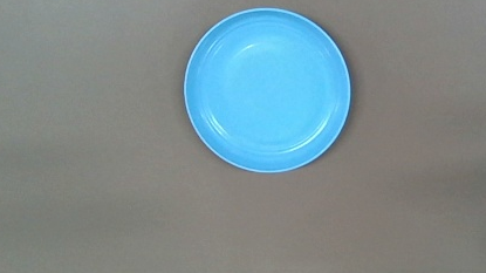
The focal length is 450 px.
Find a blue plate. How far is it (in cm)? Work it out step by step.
Pixel: (268, 81)
Endpoints: (184, 90), (349, 90)
Apparent span = 349 - 184 = 165 px
Real span ≈ 19.8 cm
Depth = focal length * real span / apparent span = 450 * 19.8 / 165 = 54.0 cm
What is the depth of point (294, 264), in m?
0.612
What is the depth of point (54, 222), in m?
0.606
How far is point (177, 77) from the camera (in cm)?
55.9
